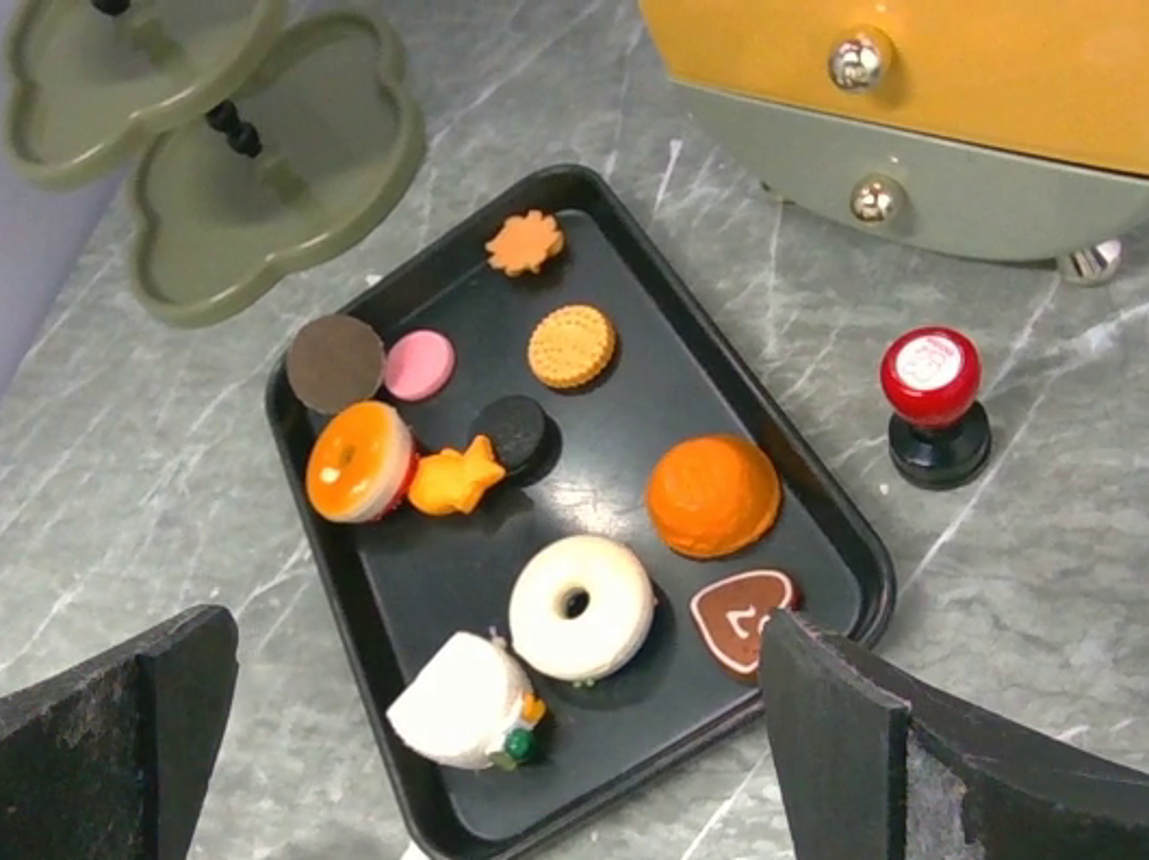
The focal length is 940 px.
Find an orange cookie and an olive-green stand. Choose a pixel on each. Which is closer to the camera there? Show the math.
Orange cookie: at (363, 455), depth ≈ 50.2 cm
Olive-green stand: at (254, 113), depth ≈ 72.0 cm
Depths: 50.2 < 72.0
Closer: orange cookie
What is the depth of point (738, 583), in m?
0.418
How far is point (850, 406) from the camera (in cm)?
43.8
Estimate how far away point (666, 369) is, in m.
0.488
